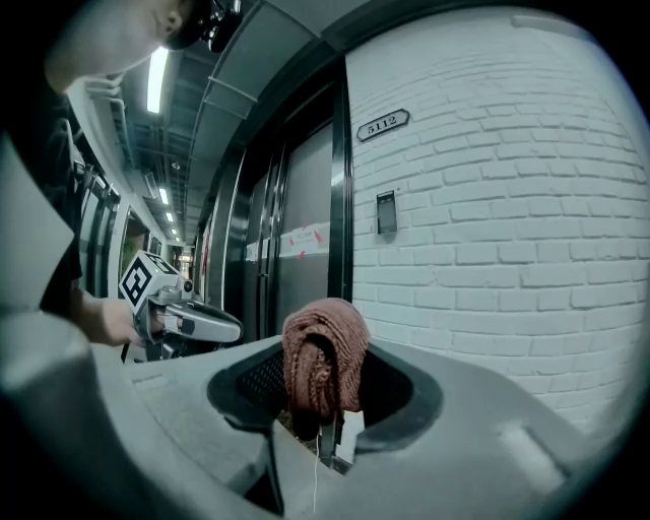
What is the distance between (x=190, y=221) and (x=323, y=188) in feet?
19.21

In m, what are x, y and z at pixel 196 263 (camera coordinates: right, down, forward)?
(-4.421, 0.126, 4.293)

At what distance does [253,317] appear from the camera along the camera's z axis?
5.259 feet

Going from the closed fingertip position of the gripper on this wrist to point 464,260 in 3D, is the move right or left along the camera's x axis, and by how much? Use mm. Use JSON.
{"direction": "right", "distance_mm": 404}

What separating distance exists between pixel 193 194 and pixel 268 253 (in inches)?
146.63

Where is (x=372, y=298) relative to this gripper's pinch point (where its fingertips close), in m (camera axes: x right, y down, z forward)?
(0.173, 0.088, 0.438)

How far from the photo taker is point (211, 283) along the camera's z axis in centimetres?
187.1

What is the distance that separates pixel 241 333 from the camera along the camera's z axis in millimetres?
177

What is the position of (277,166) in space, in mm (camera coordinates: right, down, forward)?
(-519, -988, 1432)

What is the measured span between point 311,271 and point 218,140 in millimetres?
2529

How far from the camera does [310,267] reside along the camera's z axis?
41.20 inches

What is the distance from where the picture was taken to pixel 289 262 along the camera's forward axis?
4.007 ft

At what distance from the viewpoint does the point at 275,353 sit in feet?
0.23

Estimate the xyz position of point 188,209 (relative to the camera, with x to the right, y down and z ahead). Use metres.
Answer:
(-4.335, -1.569, 3.718)

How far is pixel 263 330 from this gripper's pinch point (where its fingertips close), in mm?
1493

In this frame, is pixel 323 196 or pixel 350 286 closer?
pixel 350 286

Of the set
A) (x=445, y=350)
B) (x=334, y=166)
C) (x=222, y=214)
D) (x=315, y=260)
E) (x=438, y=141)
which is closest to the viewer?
(x=445, y=350)

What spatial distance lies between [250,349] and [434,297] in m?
0.50

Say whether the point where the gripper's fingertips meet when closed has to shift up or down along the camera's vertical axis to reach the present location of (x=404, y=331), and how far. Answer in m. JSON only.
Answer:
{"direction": "down", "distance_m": 0.186}

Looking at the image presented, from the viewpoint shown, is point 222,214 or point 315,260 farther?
point 222,214

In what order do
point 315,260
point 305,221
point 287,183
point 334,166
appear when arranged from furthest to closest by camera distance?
point 287,183, point 305,221, point 315,260, point 334,166

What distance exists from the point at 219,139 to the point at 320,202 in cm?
221.1

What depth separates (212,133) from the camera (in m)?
1.54

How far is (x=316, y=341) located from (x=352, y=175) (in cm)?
72.6

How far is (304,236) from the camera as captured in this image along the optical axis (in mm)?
1130

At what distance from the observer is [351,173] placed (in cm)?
64.5
